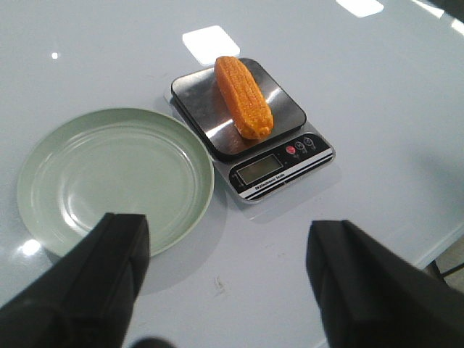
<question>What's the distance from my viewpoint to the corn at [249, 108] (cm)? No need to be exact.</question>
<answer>I'd say 40cm.</answer>
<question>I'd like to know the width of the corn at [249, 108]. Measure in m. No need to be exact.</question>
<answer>0.04m or so.</answer>
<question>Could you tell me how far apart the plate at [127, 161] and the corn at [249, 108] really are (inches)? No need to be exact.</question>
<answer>Estimated: 6in.</answer>
